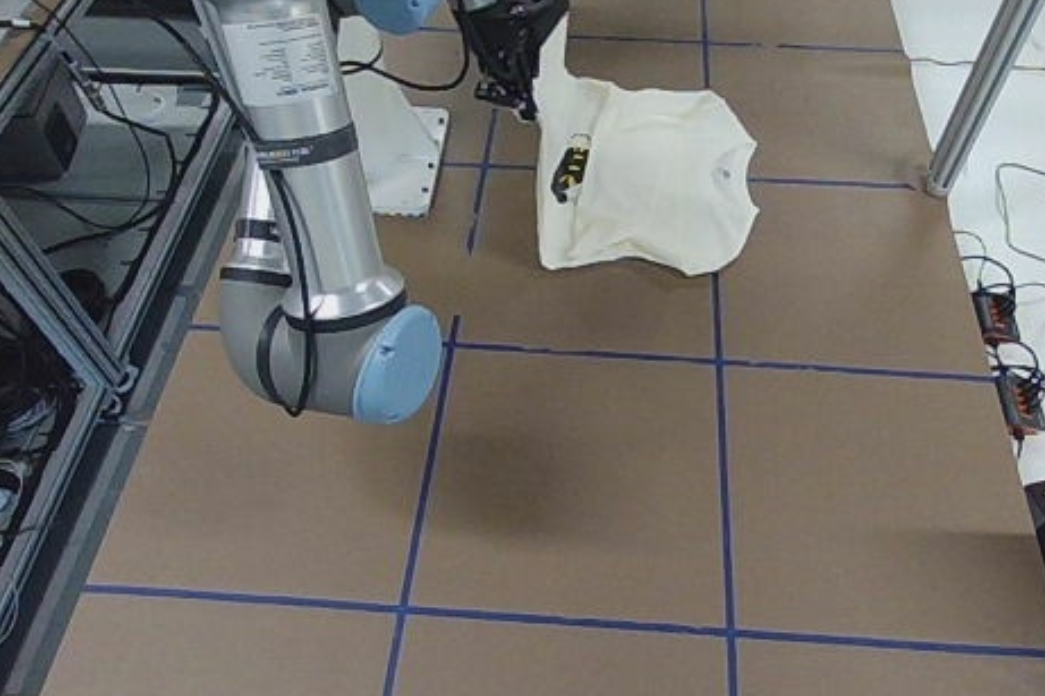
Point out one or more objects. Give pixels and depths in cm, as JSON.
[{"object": "aluminium frame post", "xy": [1021, 30], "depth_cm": 116.4}]
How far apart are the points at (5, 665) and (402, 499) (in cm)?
128.3
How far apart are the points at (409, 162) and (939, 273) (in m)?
0.903
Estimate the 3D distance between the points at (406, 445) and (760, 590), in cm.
50.4
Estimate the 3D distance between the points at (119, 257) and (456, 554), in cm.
175.5
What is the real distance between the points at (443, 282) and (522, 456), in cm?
34.3
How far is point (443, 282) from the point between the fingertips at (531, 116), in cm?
32.7
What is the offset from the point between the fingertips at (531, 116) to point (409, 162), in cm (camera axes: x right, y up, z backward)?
-22.6, 2.9, -34.9
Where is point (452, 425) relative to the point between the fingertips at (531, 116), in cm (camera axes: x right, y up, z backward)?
-11.4, -41.2, -6.8
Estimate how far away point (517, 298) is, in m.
1.308
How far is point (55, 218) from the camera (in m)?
2.430
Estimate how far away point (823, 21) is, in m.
1.758
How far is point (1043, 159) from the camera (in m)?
1.654
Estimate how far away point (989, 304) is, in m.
1.383
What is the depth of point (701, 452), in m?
1.151
